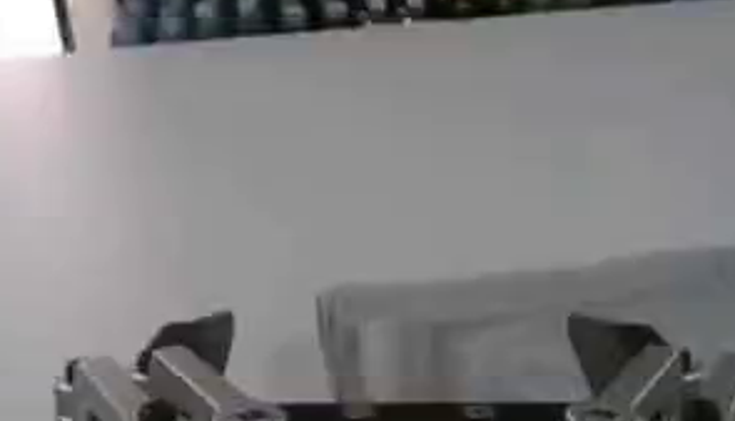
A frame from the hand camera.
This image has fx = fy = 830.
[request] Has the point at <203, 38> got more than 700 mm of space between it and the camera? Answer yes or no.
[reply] yes
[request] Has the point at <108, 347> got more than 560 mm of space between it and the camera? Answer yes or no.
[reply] no
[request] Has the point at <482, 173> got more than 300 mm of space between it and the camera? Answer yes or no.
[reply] yes
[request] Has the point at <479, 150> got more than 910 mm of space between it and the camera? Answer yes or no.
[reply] no
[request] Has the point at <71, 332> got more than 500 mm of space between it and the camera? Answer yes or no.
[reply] no
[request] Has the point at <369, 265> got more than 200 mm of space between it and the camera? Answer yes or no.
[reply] yes
